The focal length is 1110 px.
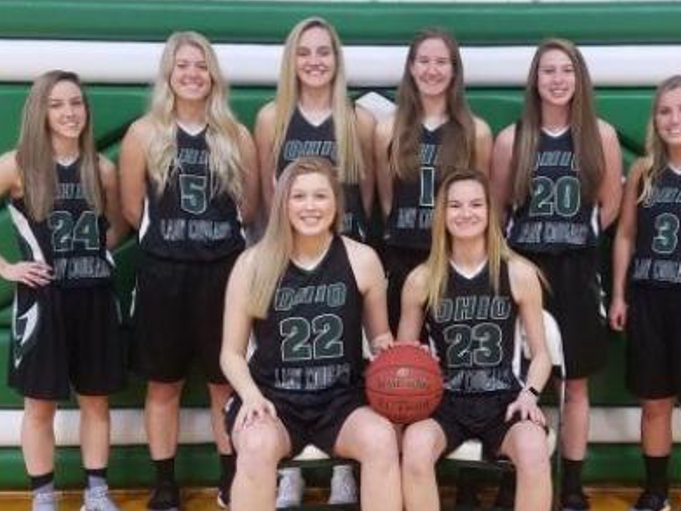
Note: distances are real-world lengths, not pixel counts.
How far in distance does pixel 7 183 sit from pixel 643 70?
2057 millimetres

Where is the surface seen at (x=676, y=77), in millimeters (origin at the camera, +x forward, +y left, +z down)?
(3340, -1009, -533)

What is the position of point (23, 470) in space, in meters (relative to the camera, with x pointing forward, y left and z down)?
(3.80, 1.08, 0.73)

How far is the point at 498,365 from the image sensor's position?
9.76 feet

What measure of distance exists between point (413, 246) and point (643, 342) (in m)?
0.77

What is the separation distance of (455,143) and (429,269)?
530 millimetres

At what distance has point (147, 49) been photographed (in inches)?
144

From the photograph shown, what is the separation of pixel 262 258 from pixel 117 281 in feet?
3.30

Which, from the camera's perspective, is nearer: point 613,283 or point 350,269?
point 350,269

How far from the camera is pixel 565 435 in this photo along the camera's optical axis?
350 cm

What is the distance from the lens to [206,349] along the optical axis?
11.2 feet

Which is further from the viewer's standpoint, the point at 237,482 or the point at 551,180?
the point at 551,180

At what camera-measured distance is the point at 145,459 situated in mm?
3828

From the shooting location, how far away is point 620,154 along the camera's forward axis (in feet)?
11.6

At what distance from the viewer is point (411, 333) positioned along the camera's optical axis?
9.83 ft

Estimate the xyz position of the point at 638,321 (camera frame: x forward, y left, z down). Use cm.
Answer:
(341, -92, 20)

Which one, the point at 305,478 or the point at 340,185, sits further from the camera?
the point at 305,478

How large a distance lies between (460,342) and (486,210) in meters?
0.36

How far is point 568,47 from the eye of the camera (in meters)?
3.29

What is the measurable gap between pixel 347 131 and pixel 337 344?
74cm

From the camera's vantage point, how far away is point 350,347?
2.93m
